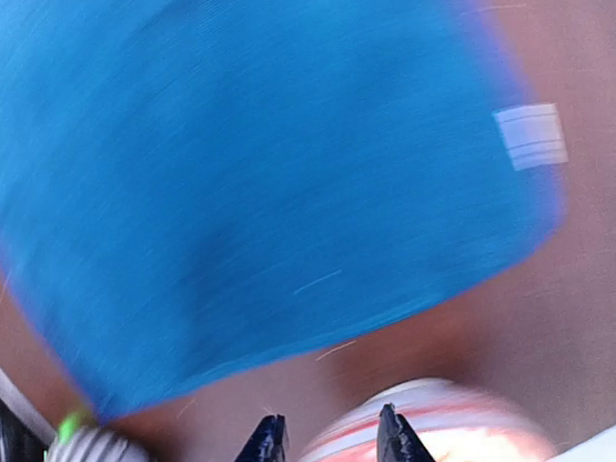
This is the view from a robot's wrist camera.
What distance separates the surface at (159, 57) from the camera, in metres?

0.130 metres

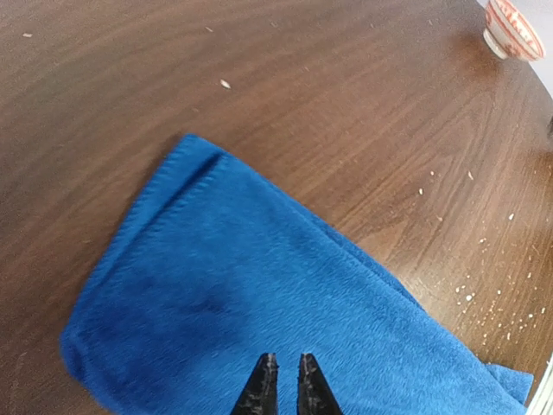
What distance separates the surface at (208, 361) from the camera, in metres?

0.129 metres

